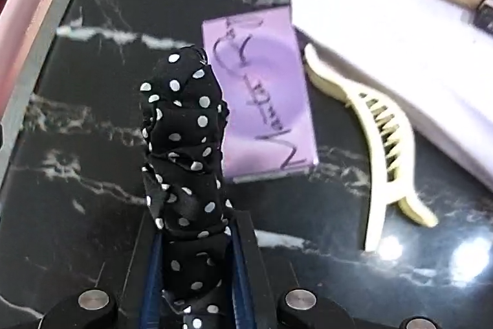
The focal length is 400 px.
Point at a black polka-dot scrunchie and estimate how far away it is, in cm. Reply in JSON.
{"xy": [181, 97], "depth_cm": 10.4}
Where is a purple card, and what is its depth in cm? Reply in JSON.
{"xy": [253, 53], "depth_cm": 20.9}
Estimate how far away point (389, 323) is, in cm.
16.6
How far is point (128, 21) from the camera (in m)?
0.255
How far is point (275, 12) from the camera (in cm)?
21.3
